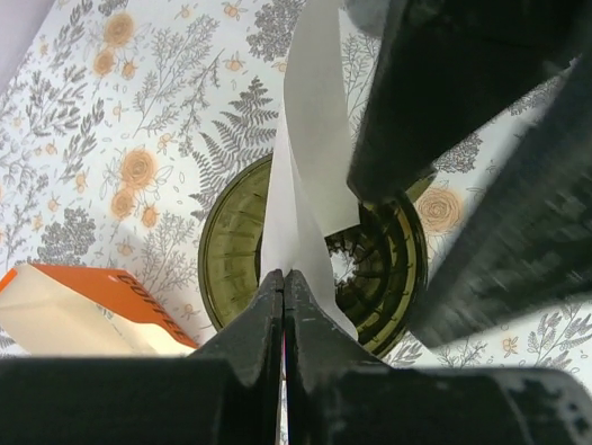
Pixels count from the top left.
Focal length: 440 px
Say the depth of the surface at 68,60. 52.6 centimeters
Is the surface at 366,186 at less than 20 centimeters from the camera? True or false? True
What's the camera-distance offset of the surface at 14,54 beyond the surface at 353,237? 29.8 centimeters
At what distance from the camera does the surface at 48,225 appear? 50.6 centimeters
